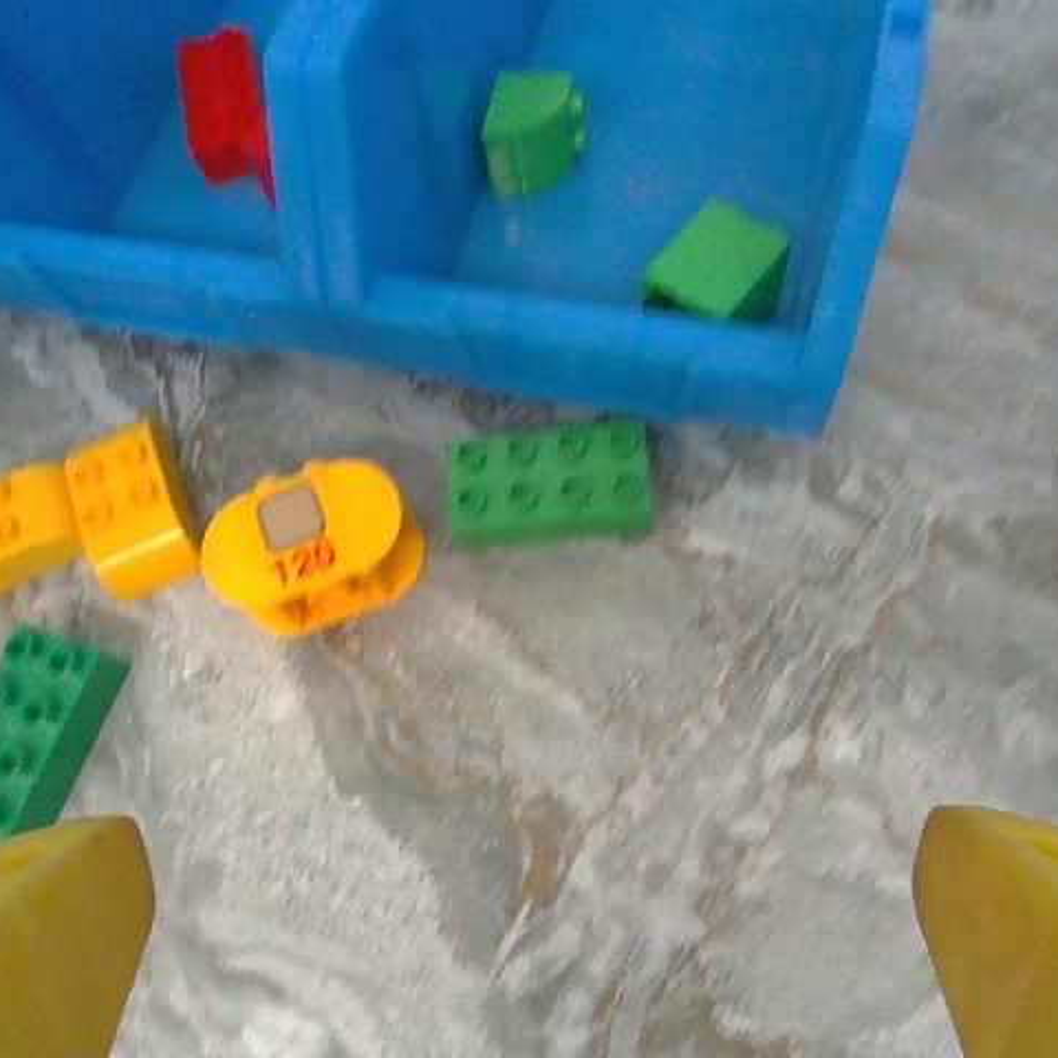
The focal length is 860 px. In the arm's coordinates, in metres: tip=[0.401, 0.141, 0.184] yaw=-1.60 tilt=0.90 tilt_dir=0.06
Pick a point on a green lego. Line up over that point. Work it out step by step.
Green lego: pixel (20, 750)
Spot straight below the gripper: (603, 909)
Gap right in the picture ≈ -0.168 m
Gap up in the picture ≈ 0.045 m
Picture right, in the arm's axes = (cos(yaw), sin(yaw)) = (cos(-1.60), sin(-1.60)) = (-0.029, -1.000)
Picture up, in the arm's axes = (-sin(yaw), cos(yaw)) = (1.000, -0.029)
Move = gap right × picture right + gap up × picture up = -0.168 × (-0.029, -1.000) + 0.045 × (1.000, -0.029) = (0.050, 0.167) m
New position = tip + move = (0.401, 0.141) + (0.050, 0.167) = (0.451, 0.308) m
Distance to move = √(0.050² + 0.167²) = 0.174 m
Lined up already (within 0.02 m)? 0.174 ≥ 0.02, so no
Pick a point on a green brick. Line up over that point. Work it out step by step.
Green brick: pixel (569, 483)
Spot straight below the gripper: (603, 909)
Gap right in the picture ≈ -0.003 m
Gap up in the picture ≈ 0.122 m
Picture right, in the arm's axes = (cos(yaw), sin(yaw)) = (cos(-1.60), sin(-1.60)) = (-0.029, -1.000)
Picture up, in the arm's axes = (-sin(yaw), cos(yaw)) = (1.000, -0.029)
Move = gap right × picture right + gap up × picture up = -0.003 × (-0.029, -1.000) + 0.122 × (1.000, -0.029) = (0.122, -0.001) m
New position = tip + move = (0.401, 0.141) + (0.122, -0.001) = (0.523, 0.140) m
Distance to move = √(0.122² + (-0.001)²) = 0.122 m
Lined up already (within 0.02 m)? 0.122 ≥ 0.02, so no
